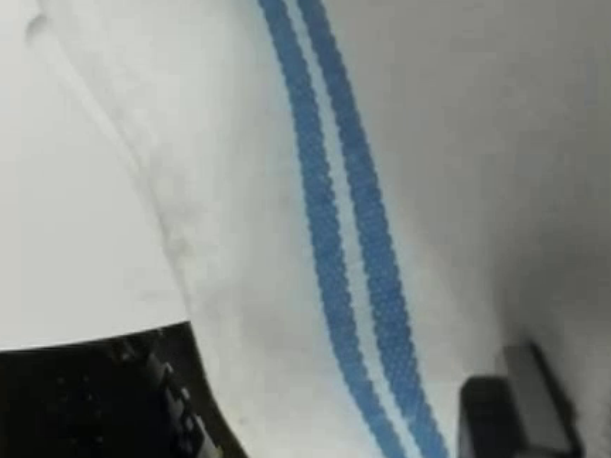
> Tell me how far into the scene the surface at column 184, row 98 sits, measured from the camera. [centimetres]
18.2
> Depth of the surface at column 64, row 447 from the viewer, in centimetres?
199.0
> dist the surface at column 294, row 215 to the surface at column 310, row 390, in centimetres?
3.2
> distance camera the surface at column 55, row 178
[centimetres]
63.8
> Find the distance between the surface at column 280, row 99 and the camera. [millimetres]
177
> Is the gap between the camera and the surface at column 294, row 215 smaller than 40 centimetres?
Yes
